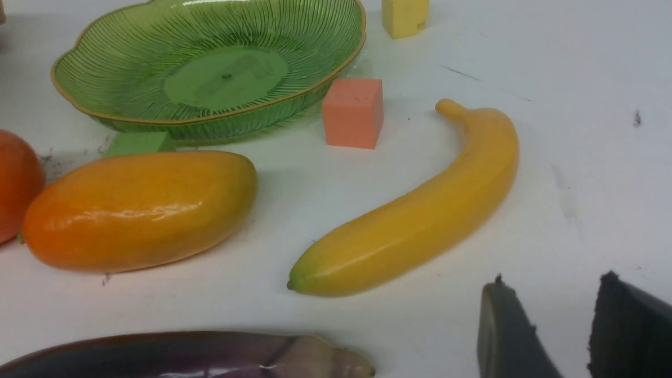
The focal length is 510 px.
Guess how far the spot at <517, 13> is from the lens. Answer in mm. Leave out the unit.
489
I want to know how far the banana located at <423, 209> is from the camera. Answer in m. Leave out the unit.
0.265
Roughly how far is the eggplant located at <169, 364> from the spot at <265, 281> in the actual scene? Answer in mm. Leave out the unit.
77
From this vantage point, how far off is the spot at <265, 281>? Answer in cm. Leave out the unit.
27.9
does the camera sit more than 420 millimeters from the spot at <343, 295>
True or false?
False
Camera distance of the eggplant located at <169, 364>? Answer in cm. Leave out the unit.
21.1
